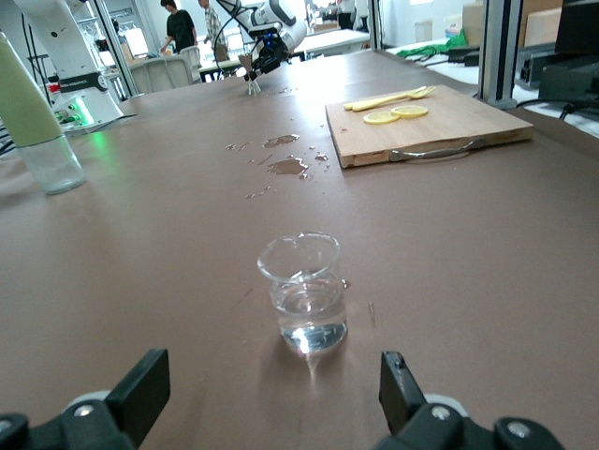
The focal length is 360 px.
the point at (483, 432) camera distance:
10.3 centimeters
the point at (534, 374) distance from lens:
18.3 centimeters
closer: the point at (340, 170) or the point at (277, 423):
the point at (277, 423)
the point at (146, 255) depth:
36.2 centimeters
